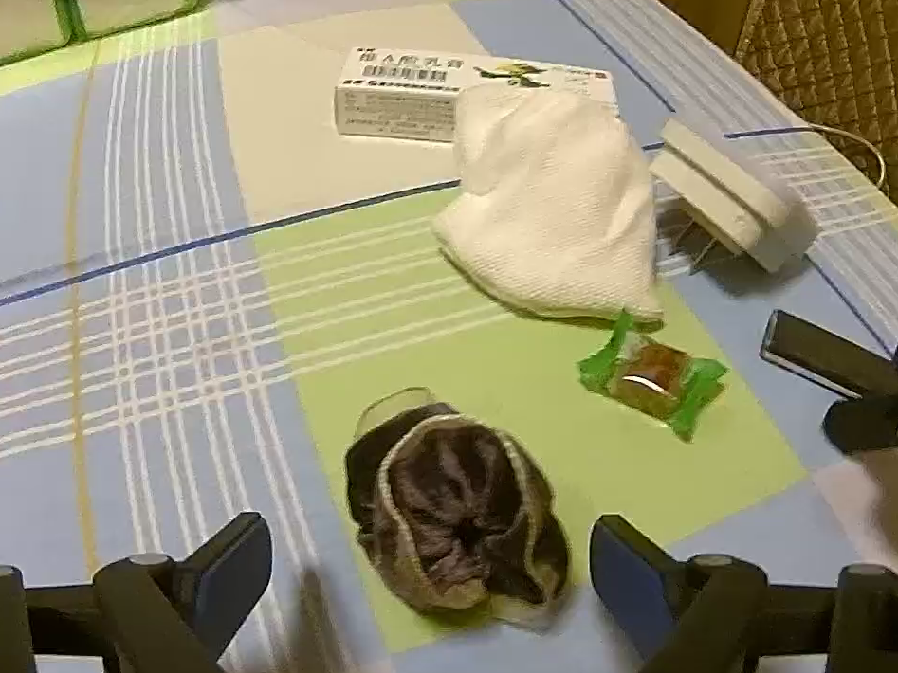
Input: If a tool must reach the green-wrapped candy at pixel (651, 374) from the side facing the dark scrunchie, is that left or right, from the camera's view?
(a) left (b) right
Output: a
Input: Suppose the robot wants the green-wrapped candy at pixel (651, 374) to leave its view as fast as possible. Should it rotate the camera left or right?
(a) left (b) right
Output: a
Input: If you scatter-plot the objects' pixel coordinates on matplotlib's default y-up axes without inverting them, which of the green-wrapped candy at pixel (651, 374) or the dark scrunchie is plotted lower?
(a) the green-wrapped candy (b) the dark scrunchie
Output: a
